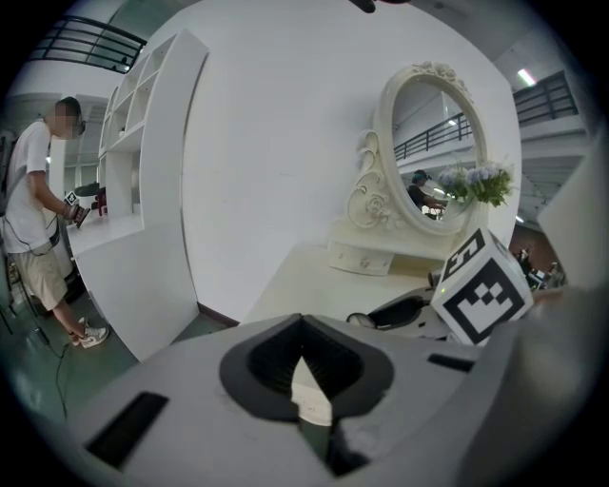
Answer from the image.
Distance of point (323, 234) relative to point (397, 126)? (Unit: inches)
19 inches
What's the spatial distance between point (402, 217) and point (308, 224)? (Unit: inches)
13 inches
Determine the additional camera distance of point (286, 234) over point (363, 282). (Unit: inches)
10 inches
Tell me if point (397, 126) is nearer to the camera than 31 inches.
Yes
